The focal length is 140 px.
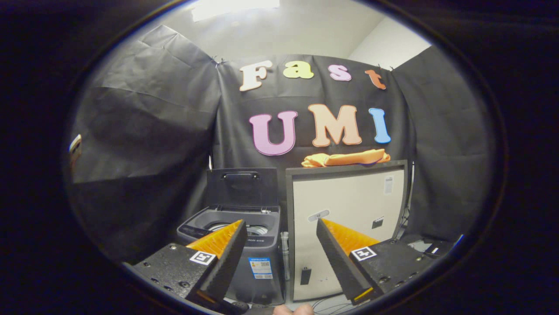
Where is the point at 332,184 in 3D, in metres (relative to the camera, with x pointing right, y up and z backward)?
(0.117, -0.057, -0.323)

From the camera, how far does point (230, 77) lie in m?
0.839

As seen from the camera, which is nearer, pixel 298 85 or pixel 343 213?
pixel 343 213

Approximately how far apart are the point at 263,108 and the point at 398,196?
87.8cm

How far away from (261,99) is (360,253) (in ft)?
3.181

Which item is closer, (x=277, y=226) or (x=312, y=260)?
(x=312, y=260)

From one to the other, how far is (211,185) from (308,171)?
0.506 metres

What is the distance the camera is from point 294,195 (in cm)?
32.5

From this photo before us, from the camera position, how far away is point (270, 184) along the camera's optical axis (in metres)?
0.623

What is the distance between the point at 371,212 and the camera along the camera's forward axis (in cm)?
32.6

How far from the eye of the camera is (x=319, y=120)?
31.87 inches

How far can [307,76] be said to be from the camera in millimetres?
842

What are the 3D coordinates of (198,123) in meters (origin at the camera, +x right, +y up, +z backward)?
(-0.449, 0.239, -0.634)

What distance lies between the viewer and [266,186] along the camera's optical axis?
2.043 feet

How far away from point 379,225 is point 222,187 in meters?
0.656

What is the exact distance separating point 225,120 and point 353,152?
2.739 feet

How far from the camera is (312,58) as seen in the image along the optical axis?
848mm

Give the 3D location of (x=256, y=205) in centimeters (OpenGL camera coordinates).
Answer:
(-12.5, -22.4, -63.0)

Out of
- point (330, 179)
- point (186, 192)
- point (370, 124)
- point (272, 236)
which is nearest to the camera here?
point (330, 179)

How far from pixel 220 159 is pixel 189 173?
0.230 metres

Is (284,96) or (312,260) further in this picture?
(284,96)

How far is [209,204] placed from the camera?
0.619m

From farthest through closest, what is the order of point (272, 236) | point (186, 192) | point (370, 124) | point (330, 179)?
point (370, 124), point (186, 192), point (272, 236), point (330, 179)
